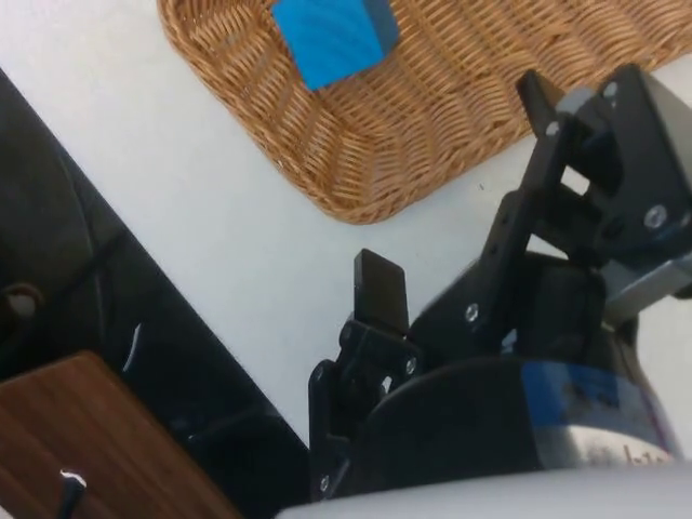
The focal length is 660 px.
**The woven wicker basket at (434, 140) and the blue block at (331, 37): which of them is farther from the lens? Format: JSON**
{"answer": "woven wicker basket"}

**How far off is point (48, 403) from whoever took this picture? In cm, please. Format: JSON**
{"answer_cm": 80.4}

**how far between the blue block at (331, 37) and point (48, 403)
In cm, please. Format: JSON**
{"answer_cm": 63.7}

**How far away does point (395, 173) sit from the point where this was shot? In cm, please. Format: JSON**
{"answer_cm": 42.8}

